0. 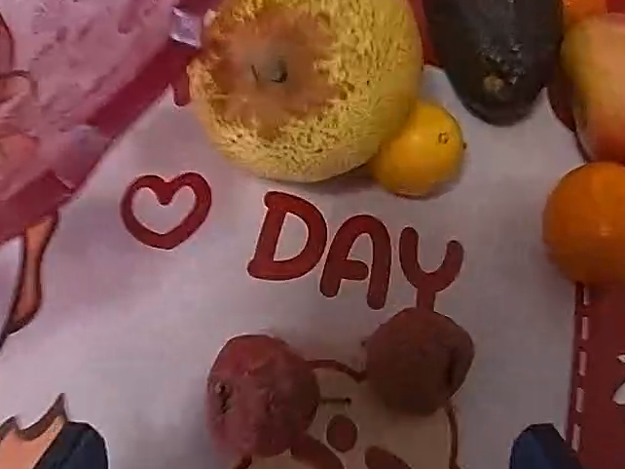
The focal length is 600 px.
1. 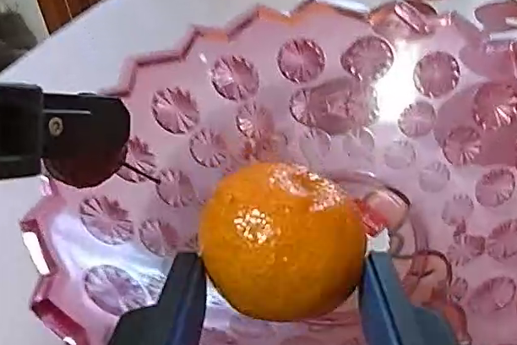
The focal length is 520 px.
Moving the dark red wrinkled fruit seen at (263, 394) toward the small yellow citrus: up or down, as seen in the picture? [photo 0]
Up
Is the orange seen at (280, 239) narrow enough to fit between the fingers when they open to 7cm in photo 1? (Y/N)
Y
